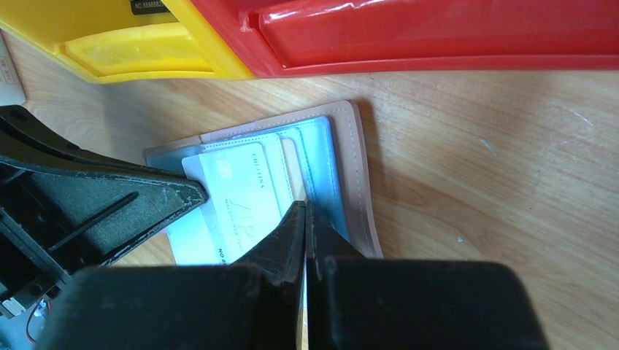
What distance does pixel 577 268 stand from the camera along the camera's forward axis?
10.8cm

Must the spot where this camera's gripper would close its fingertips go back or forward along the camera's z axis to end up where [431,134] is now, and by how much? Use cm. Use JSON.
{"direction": "back", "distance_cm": 2.9}

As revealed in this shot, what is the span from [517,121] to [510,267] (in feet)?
0.183

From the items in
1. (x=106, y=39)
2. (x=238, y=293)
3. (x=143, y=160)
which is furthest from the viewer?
(x=143, y=160)

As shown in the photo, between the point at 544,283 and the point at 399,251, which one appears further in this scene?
the point at 399,251

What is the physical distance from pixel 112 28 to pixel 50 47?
33 mm

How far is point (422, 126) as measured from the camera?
0.396 feet

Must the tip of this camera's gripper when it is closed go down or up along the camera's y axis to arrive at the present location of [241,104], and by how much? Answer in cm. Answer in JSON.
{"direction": "up", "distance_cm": 5.4}

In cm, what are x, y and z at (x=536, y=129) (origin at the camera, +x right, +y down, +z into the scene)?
(7.6, -1.5, 10.3)

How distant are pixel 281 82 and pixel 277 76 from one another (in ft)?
0.130

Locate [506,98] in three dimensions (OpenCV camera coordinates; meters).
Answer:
(0.068, -0.025, 0.105)

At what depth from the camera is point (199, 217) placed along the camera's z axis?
190 millimetres

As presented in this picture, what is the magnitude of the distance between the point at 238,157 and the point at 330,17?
0.305ft

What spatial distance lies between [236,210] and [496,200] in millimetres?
123

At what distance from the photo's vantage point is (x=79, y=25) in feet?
0.520

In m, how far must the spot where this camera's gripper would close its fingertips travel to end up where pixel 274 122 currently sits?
0.044

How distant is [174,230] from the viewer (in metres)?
0.206

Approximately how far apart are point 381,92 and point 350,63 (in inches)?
1.36

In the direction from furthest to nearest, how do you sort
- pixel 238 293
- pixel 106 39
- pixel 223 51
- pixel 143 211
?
1. pixel 143 211
2. pixel 106 39
3. pixel 223 51
4. pixel 238 293

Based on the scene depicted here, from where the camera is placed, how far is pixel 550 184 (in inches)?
4.13

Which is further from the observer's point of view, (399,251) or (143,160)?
(143,160)

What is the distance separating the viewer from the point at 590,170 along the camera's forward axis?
0.099m

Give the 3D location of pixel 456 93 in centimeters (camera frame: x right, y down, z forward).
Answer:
(5.4, -2.9, 11.2)

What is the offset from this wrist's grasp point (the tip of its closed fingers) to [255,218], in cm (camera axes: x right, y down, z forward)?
(-2.1, 0.6, 1.8)

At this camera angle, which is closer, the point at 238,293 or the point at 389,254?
the point at 238,293

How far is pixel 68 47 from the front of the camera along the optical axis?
0.491 feet

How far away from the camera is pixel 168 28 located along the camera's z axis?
0.113 m
